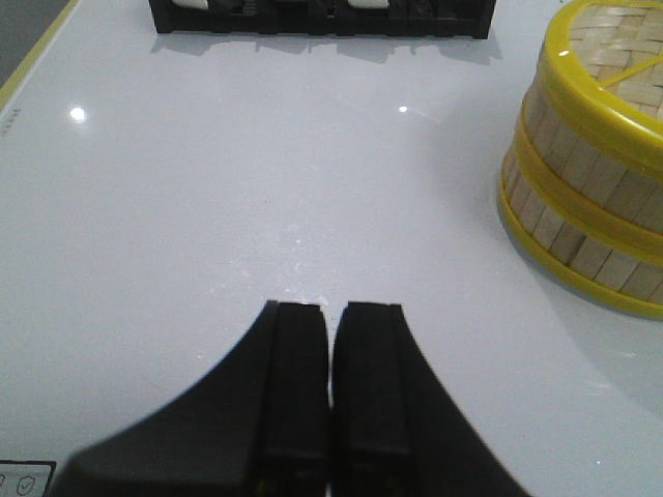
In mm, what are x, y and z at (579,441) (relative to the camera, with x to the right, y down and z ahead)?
(148, 130, 307)

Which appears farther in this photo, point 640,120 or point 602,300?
point 602,300

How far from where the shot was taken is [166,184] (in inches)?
17.76

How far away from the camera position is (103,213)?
0.427 meters

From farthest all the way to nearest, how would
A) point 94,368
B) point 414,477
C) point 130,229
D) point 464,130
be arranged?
point 464,130, point 130,229, point 94,368, point 414,477

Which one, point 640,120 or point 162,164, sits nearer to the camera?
point 640,120

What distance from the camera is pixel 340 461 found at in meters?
0.076

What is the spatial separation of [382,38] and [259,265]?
0.365 meters

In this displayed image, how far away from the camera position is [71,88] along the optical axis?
549mm

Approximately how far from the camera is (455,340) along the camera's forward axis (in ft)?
1.153

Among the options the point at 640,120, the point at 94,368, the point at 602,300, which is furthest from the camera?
the point at 602,300

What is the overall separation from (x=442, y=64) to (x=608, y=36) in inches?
10.30

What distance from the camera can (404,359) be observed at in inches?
3.68

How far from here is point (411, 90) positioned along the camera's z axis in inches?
21.67

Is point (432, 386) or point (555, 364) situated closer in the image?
point (432, 386)

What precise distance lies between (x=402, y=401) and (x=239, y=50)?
0.584 metres

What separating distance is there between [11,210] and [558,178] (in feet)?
1.413

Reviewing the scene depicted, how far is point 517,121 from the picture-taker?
0.408 metres

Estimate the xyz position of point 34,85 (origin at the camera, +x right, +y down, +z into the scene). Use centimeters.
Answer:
(-32.1, -15.1, 55.3)

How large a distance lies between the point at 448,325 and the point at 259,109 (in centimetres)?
29.9

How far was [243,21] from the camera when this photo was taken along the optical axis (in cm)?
61.7

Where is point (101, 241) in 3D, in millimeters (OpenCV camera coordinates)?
(-184, 13, 407)

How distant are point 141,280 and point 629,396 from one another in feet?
1.127
